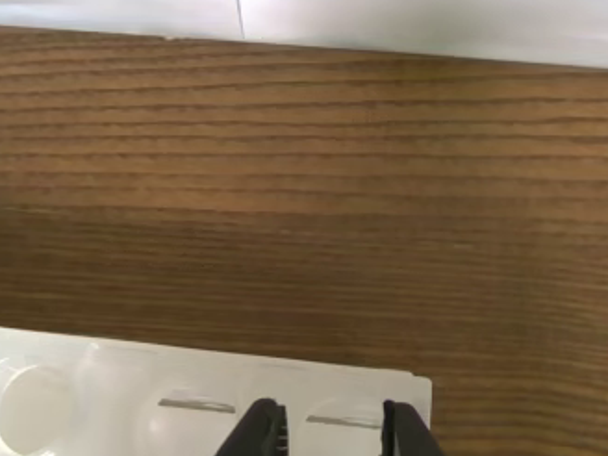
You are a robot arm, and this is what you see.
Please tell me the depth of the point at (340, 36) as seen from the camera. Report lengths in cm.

26 centimeters

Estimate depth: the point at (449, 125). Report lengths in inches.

10 inches

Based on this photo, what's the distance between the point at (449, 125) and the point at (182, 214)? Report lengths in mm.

114 millimeters

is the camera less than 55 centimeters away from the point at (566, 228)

yes

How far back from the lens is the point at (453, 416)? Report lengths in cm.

20 centimeters

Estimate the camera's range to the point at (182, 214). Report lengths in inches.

9 inches

